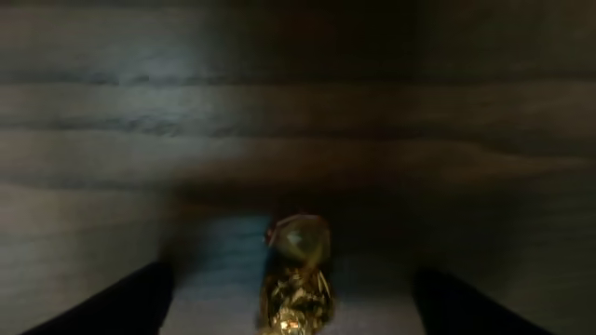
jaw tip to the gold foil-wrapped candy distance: 0.6 inches
